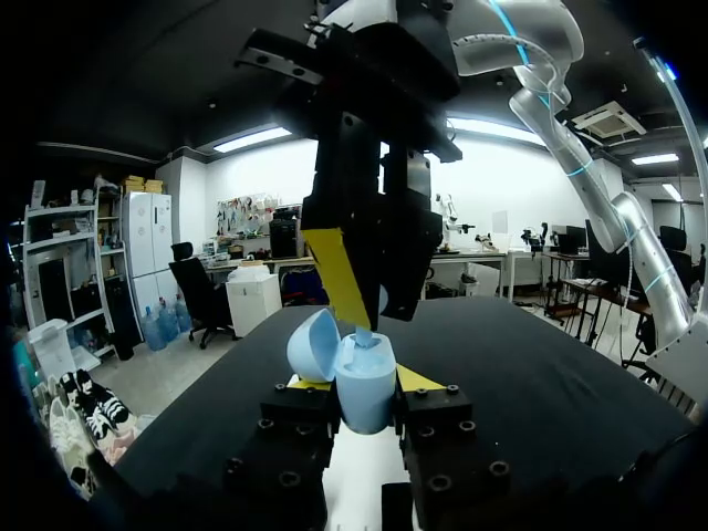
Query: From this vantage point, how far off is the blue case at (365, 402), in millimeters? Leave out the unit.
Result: 89
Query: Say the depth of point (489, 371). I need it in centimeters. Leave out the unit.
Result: 29.9
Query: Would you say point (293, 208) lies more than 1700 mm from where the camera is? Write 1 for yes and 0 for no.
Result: 1
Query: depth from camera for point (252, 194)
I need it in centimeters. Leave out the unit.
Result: 302.3
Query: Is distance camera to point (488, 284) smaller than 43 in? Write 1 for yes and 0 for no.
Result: 0
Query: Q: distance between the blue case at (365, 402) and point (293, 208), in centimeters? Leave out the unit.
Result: 288.8
